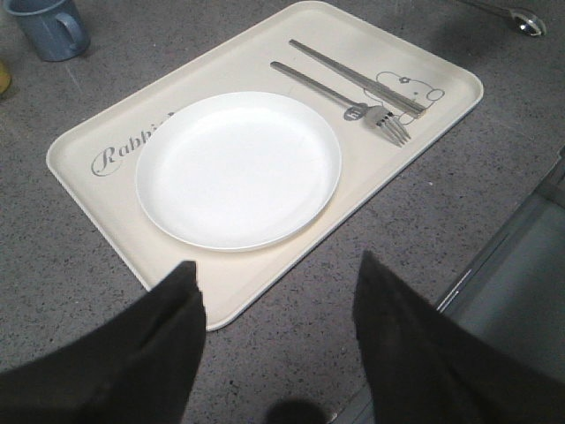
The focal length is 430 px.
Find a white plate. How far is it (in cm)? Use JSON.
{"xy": [240, 170], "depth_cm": 40.2}
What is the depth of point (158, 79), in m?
0.497
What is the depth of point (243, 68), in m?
0.497
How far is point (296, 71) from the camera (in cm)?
48.4
